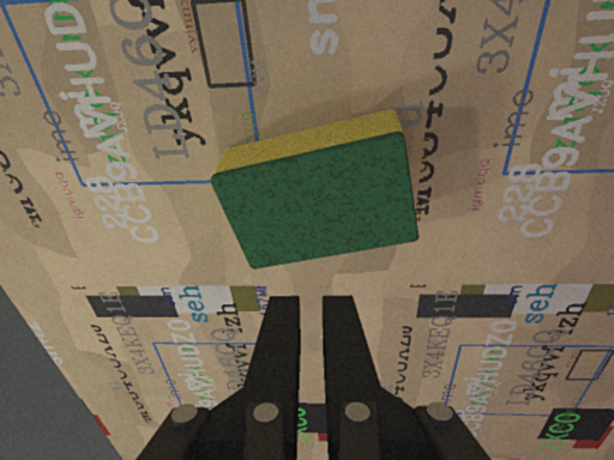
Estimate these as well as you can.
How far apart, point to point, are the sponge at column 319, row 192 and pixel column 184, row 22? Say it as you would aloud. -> Four inches.
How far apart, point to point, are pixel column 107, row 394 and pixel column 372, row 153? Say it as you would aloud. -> Sixteen inches.
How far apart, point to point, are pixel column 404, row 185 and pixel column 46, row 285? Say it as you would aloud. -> Twelve inches.
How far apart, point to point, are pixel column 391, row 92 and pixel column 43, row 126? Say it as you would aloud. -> Eight inches.
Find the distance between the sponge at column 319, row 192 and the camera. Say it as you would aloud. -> Nine inches.
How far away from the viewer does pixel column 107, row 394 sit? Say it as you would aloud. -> Seventeen inches.
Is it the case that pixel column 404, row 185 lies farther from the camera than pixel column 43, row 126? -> Nope.
